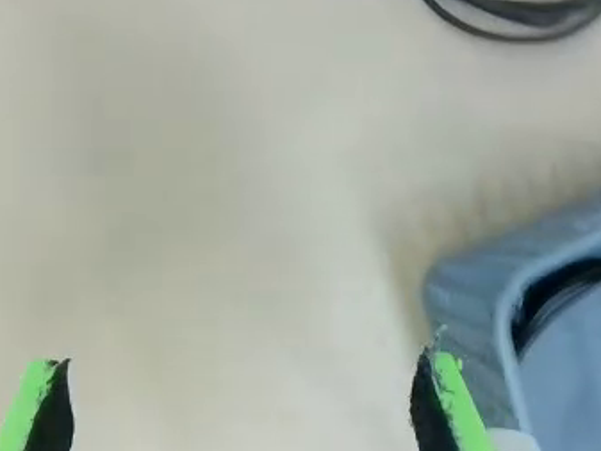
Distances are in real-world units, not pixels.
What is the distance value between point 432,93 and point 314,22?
7.7 cm

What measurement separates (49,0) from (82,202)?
115 mm

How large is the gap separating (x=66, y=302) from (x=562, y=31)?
0.327 meters

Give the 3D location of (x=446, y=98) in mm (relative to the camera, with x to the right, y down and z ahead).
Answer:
(83, -71, 353)

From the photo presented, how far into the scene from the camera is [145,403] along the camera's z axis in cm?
33.8

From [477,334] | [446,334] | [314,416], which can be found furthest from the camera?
[314,416]

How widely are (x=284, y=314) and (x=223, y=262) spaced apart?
43 mm

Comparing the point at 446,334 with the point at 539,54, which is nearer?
the point at 446,334

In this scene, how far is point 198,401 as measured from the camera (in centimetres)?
34.1

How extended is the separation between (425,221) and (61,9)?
234mm

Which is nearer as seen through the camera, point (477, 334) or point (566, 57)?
point (477, 334)

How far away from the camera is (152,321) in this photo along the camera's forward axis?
337 mm

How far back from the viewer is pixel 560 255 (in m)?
0.235

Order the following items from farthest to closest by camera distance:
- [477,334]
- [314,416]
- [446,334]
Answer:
[314,416] → [446,334] → [477,334]

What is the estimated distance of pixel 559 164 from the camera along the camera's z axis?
1.192ft

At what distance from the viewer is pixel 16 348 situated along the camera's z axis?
32.8 centimetres

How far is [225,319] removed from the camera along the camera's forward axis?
34.2 cm

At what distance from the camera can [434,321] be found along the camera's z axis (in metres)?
0.348

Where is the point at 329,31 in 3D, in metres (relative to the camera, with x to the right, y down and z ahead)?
(0.017, -0.106, 0.343)

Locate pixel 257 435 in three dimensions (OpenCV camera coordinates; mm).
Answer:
(-23, 118, 346)

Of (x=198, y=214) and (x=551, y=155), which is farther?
(x=551, y=155)

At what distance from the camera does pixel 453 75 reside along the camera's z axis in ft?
1.157

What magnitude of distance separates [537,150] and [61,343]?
0.292 meters
